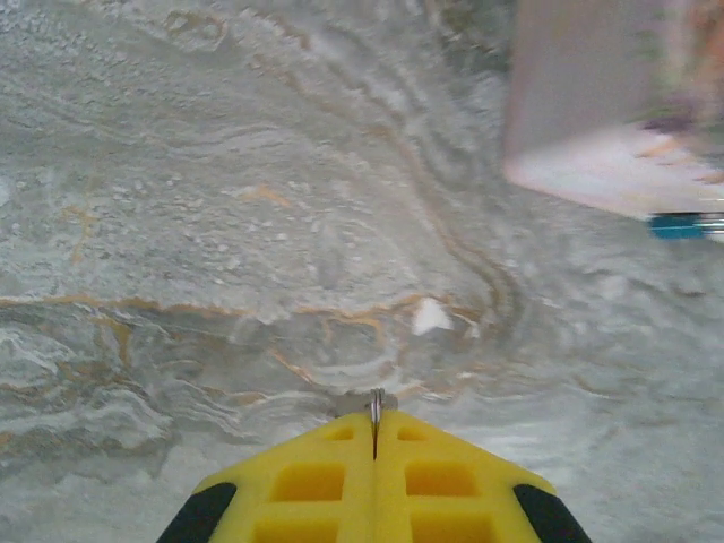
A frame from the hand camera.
please estimate depth for the spot at (609, 449)
Use millimeters.
Around 271 mm.
please estimate depth for the spot at (173, 296)
Use millimeters.
Around 171 mm.
Depth comparison between the spot at (600, 306) and the spot at (334, 244): which is farther?
The spot at (600, 306).
how far the spot at (600, 306) from the spot at (173, 296)
Use millimeters.
Around 236 mm.
